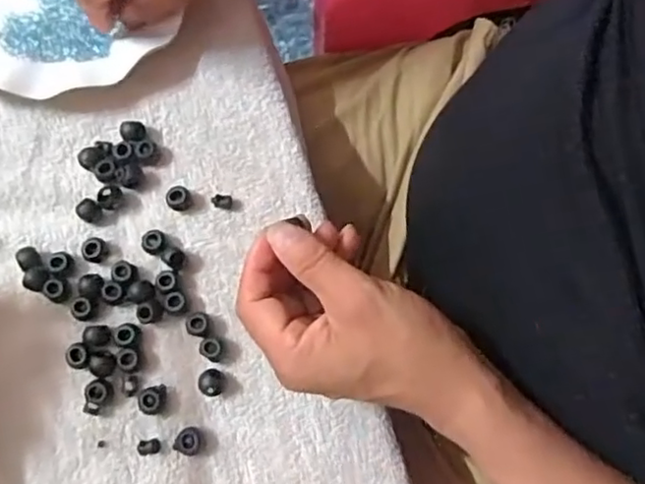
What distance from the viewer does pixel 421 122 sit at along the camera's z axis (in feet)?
1.532

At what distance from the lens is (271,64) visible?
426 millimetres

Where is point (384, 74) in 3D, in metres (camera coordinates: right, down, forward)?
(0.047, -0.125, 0.472)

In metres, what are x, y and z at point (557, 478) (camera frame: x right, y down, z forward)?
(0.111, 0.112, 0.297)

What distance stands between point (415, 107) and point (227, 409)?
0.831ft

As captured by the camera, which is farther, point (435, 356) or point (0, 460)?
point (0, 460)

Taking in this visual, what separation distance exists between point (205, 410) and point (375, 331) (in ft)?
0.438

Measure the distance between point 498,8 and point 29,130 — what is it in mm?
349

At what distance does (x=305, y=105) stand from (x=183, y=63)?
0.099m

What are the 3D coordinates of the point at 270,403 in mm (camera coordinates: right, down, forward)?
(-30, 95, 373)

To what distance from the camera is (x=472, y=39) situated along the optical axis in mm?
476

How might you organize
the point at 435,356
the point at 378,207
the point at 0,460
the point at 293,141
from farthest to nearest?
1. the point at 378,207
2. the point at 293,141
3. the point at 0,460
4. the point at 435,356

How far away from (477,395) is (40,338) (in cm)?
25.3

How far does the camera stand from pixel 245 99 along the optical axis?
16.57 inches

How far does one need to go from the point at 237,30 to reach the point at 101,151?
11.8cm

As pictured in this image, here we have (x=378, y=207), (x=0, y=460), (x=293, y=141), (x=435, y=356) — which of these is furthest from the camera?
(x=378, y=207)

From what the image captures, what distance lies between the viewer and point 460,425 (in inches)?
11.65

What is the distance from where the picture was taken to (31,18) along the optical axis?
0.429 meters

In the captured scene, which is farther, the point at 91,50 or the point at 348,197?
the point at 348,197

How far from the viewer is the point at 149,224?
40.3 cm

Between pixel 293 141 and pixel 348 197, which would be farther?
pixel 348 197

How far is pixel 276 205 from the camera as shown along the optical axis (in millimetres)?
403

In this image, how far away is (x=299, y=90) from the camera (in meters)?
0.480
